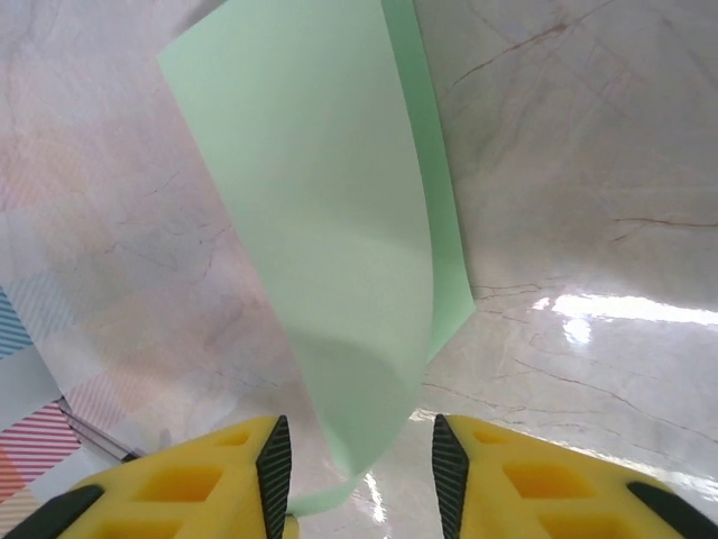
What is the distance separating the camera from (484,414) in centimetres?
15.2

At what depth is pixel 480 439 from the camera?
0.08 meters

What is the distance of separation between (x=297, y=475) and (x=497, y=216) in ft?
0.68

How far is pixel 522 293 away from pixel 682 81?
0.06 meters

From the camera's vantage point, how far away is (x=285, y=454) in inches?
3.50

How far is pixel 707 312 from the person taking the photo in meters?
0.10

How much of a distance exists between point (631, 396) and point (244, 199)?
142 mm

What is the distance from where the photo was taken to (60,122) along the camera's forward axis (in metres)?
0.25

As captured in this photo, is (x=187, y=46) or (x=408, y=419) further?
(x=408, y=419)

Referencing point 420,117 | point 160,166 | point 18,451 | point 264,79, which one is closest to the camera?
point 420,117

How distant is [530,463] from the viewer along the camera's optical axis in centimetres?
6.9

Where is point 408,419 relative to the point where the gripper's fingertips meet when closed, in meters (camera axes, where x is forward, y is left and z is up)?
(0.084, -0.021, -0.024)

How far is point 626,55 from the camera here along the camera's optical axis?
0.09 metres

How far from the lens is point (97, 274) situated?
0.32 metres

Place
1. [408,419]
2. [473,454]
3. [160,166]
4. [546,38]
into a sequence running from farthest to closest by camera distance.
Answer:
[160,166]
[408,419]
[546,38]
[473,454]

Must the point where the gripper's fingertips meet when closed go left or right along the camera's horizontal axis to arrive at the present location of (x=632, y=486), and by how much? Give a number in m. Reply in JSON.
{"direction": "right", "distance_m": 0.037}

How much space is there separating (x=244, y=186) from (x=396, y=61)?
0.260 feet

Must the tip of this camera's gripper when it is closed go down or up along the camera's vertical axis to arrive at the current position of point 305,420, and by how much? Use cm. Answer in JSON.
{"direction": "down", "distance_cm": 4.1}

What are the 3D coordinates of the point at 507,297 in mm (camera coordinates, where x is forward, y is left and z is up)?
(127, -44, -7)

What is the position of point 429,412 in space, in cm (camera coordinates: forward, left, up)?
(16.8, -2.9, -5.4)

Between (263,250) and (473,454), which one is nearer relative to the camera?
(473,454)

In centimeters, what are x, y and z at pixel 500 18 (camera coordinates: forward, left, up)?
(9.8, -3.3, 5.7)

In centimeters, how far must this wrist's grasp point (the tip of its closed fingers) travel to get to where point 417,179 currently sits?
6.9

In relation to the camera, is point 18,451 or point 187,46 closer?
point 187,46

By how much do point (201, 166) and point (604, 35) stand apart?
0.15 m

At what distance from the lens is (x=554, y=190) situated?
0.11 meters

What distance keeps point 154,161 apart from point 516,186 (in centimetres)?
16.8
